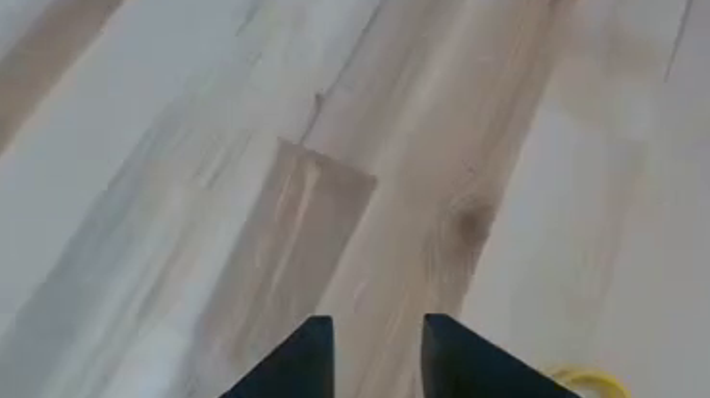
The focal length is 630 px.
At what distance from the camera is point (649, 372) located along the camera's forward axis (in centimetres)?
20.3

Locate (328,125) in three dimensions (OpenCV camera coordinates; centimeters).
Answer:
(-1.1, -2.8, 24.0)

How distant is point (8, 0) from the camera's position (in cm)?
26.0

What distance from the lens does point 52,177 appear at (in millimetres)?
222

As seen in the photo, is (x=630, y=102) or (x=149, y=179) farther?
(x=630, y=102)

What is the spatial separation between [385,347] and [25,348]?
11.6cm

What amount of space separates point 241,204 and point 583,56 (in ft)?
0.51

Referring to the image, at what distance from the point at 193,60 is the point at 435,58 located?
0.322 feet

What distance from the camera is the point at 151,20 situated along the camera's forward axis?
25.9 cm

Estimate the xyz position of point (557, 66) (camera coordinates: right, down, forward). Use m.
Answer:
(0.082, -0.054, 0.261)

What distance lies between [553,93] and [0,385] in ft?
0.74

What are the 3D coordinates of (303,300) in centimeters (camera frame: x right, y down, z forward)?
(-1.8, 3.4, 20.7)

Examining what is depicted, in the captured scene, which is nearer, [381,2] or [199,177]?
[199,177]

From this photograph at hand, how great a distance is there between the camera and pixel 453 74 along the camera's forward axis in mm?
256

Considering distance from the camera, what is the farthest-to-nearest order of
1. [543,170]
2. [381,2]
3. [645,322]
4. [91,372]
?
[381,2], [543,170], [645,322], [91,372]

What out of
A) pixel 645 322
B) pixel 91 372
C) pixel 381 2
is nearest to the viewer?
pixel 91 372

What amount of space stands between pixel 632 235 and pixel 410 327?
0.09m

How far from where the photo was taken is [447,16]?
271 mm

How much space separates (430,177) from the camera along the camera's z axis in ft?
0.76

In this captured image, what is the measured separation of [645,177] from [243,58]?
6.38 inches

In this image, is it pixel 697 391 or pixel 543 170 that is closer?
pixel 697 391

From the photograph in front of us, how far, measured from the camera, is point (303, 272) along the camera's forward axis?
212 millimetres

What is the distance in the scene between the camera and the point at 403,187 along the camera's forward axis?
0.23 metres
